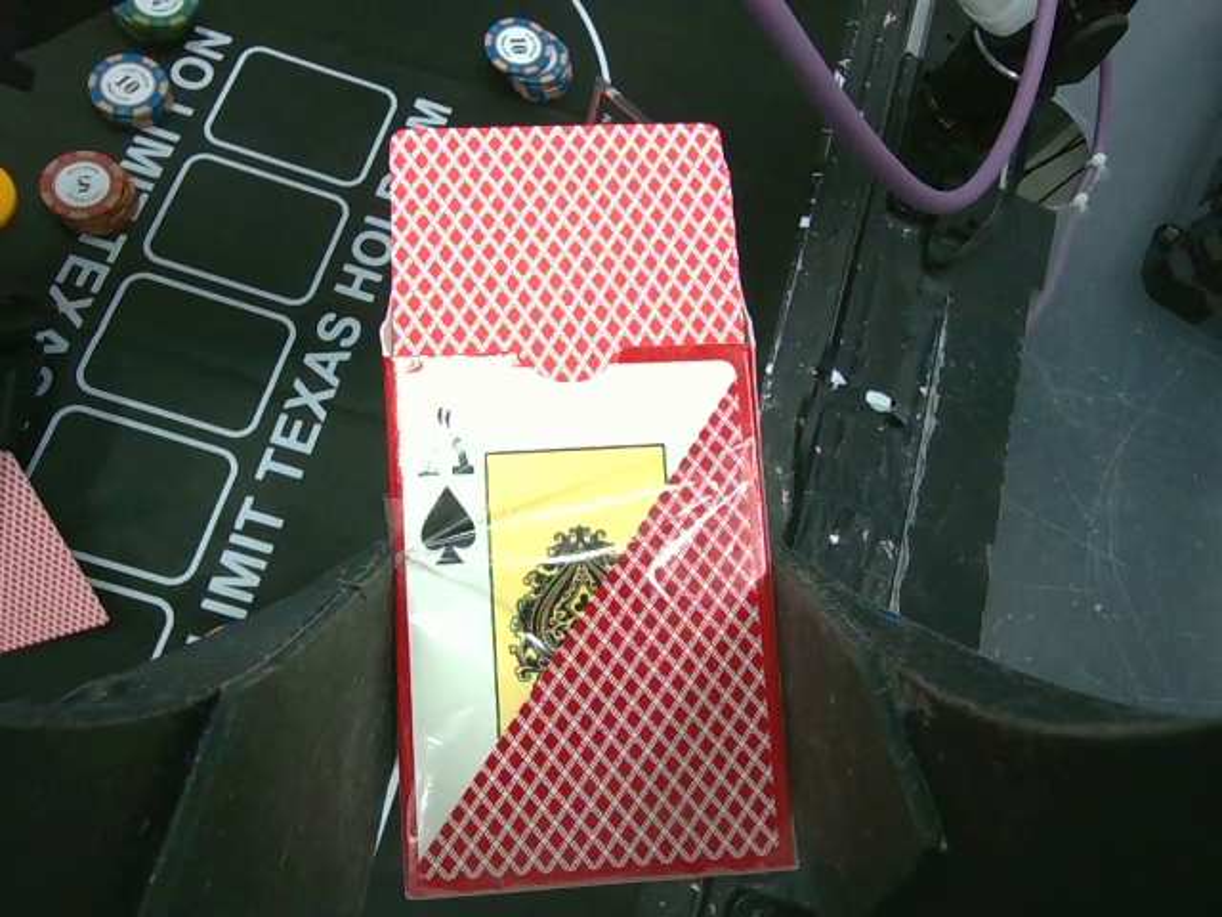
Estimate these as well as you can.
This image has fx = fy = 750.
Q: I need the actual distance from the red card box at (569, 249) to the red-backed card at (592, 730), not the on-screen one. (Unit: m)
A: about 0.084 meters
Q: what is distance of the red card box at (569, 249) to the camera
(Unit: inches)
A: about 5.4 inches
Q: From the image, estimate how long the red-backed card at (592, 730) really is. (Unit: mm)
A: about 132 millimeters
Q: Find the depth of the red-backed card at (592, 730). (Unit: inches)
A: about 4.8 inches
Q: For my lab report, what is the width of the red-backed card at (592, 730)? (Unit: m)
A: about 0.062 meters
